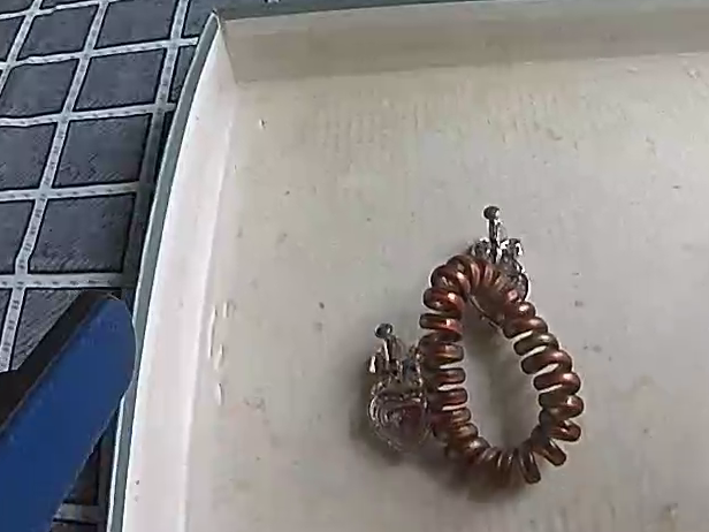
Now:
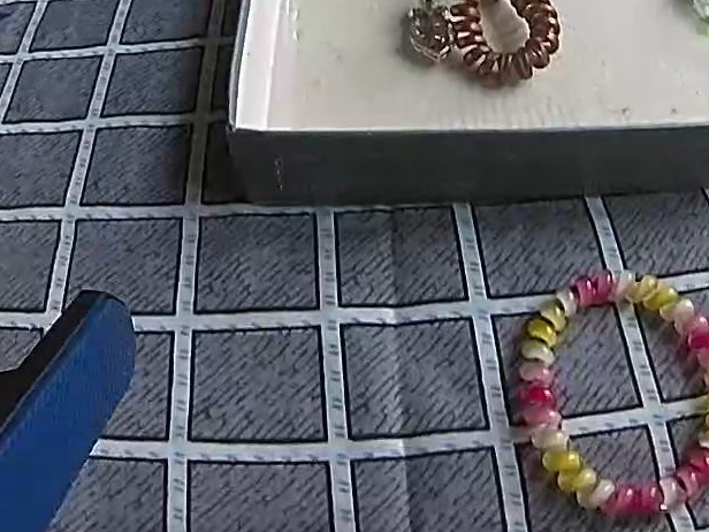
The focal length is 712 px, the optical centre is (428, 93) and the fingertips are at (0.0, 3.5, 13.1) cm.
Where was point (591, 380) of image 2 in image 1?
out of view
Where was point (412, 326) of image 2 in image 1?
out of view
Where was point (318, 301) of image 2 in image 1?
out of view
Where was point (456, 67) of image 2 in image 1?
[434, 463]
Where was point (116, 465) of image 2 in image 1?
out of view
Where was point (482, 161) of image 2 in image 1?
out of view
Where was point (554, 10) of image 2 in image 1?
[575, 378]
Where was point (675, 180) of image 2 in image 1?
out of view
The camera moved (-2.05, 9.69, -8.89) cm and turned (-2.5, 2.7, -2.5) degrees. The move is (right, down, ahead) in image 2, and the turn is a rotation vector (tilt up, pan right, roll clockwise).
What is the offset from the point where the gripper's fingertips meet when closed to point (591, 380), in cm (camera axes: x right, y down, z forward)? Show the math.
Same point in image 1: out of view, so can't triangulate
Estimated depth ≈ 18.5 cm
Right of the camera ≈ 4.6 cm
Down from the camera ≈ 8.1 cm
From the fingertips = (right, down, depth) - fingertips = (4.6, 8.1, 18.5) - (0.0, 3.5, 13.1) = (4.6, 4.6, 5.4) cm
Between the fingers? no
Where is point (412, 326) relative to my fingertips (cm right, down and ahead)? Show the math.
Same point in image 1: out of view, so can't triangulate
Estimated depth ≈ 19.6 cm
Right of the camera ≈ -0.4 cm
Down from the camera ≈ 6.7 cm
From the fingertips = (right, down, depth) - fingertips = (-0.4, 6.7, 19.6) - (0.0, 3.5, 13.1) = (-0.4, 3.2, 6.5) cm
Between the fingers? no
